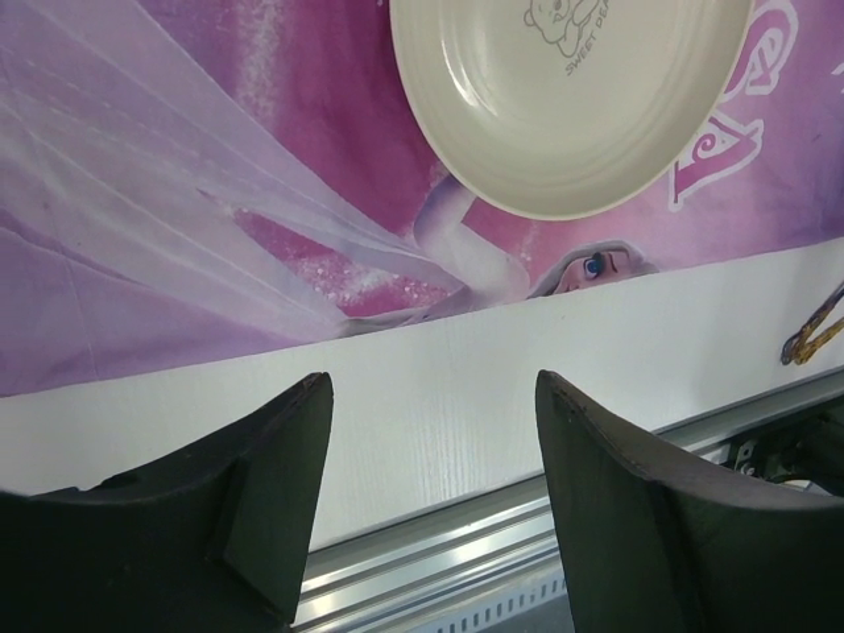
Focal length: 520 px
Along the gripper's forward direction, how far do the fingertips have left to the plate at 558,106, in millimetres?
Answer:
For the fingertips to be even with the plate at 558,106, the arm must advance 180 millimetres.
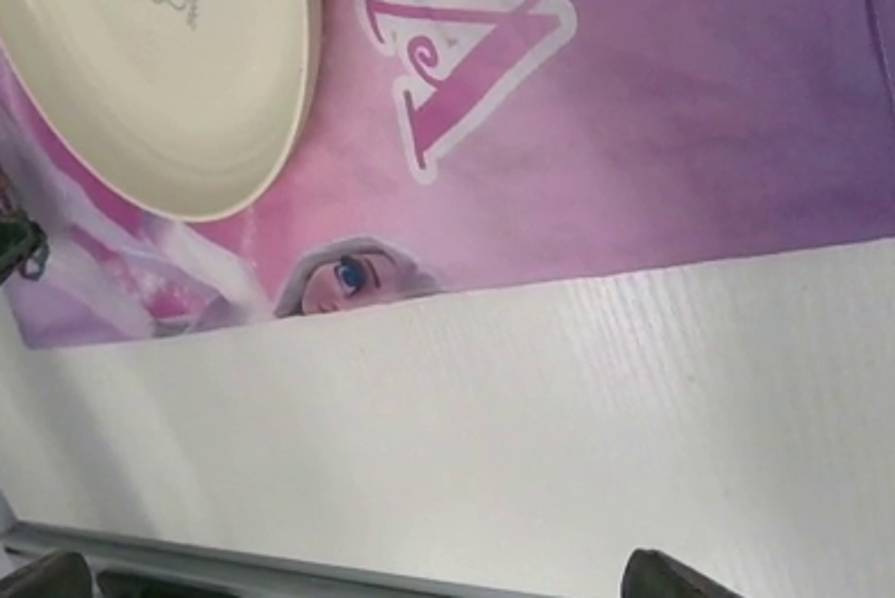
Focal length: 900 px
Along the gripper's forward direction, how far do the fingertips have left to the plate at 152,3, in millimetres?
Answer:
For the fingertips to be even with the plate at 152,3, the arm must advance 291 millimetres.
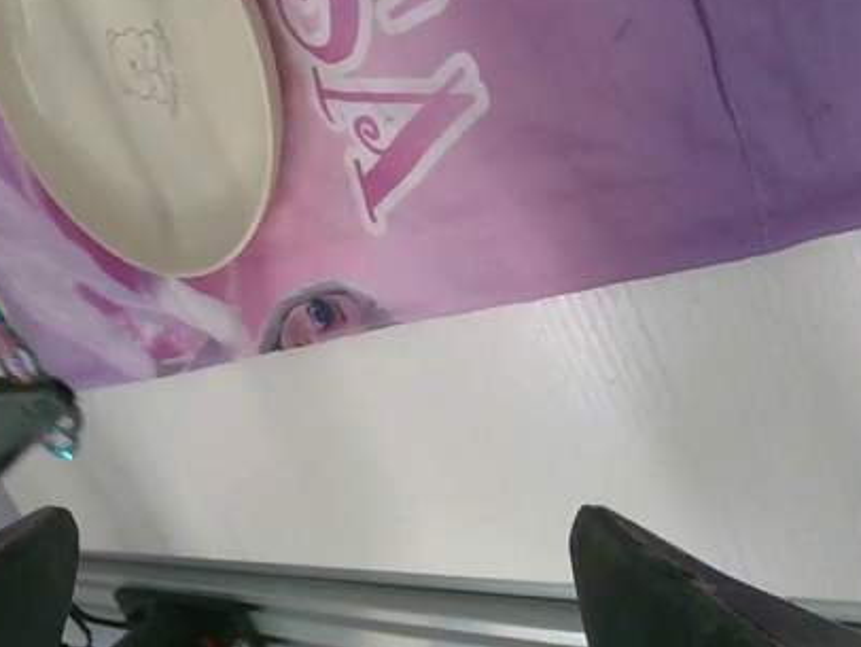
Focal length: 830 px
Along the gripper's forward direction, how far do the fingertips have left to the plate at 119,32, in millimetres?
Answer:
For the fingertips to be even with the plate at 119,32, the arm must advance 305 millimetres.
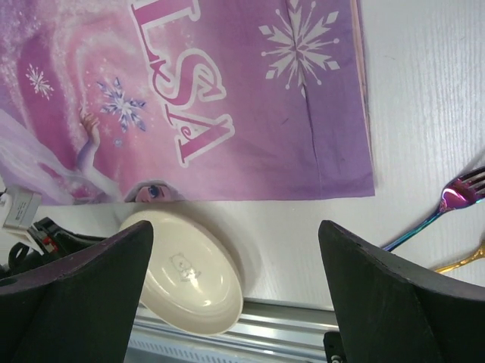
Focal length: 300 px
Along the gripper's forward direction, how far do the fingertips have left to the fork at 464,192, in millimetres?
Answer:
For the fingertips to be even with the fork at 464,192, the arm must advance 70 millimetres.
